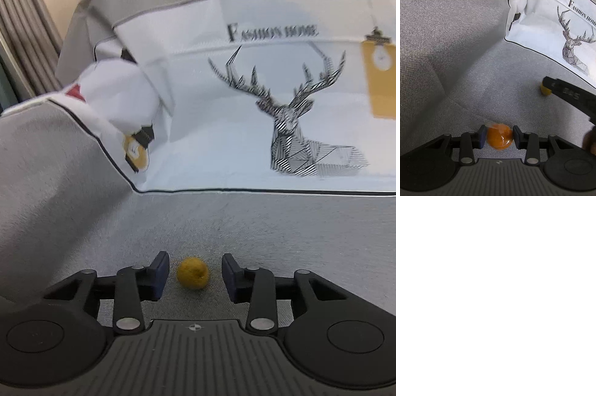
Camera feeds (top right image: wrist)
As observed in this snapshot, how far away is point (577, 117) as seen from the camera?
0.704ft

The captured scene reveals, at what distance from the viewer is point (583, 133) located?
202mm

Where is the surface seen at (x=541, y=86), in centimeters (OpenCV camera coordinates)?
(8.6, -2.3, 21.1)

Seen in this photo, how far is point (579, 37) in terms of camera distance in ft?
0.884

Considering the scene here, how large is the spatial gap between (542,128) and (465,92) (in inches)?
6.10

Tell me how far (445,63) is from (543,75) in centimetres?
21.4

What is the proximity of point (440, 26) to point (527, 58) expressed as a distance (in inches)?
8.74

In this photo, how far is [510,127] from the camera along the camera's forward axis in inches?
7.29

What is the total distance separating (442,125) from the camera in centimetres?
16.6

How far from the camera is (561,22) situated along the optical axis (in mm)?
256

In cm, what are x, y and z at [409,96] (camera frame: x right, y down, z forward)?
(-7.1, -0.2, 7.0)

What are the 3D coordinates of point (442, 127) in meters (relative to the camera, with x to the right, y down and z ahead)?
(-0.093, 0.047, 0.165)

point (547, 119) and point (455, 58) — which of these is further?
point (547, 119)

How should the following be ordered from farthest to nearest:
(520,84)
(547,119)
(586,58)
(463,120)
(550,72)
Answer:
(586,58) → (550,72) → (520,84) → (547,119) → (463,120)

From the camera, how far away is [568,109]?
21.8 centimetres

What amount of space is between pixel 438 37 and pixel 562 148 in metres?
0.137

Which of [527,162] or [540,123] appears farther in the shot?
[540,123]

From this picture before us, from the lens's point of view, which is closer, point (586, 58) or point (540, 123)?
point (540, 123)

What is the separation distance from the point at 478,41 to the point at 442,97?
9.1cm

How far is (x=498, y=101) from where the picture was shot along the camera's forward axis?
0.201 m

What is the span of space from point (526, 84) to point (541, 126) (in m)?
0.088

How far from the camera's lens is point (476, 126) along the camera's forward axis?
177mm

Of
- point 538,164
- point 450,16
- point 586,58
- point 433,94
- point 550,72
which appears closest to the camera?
point 538,164
